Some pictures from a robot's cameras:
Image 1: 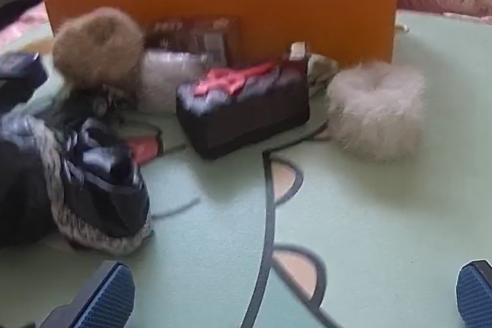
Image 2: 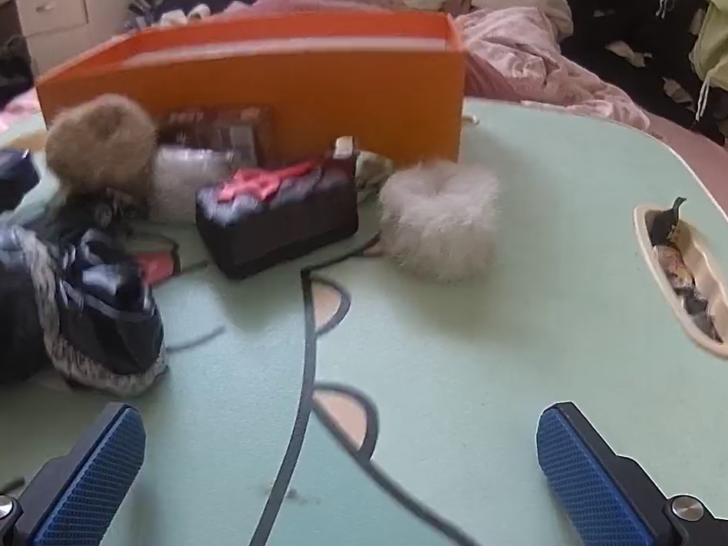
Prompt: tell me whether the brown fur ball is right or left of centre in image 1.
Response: Left.

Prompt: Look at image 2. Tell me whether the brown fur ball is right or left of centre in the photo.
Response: Left.

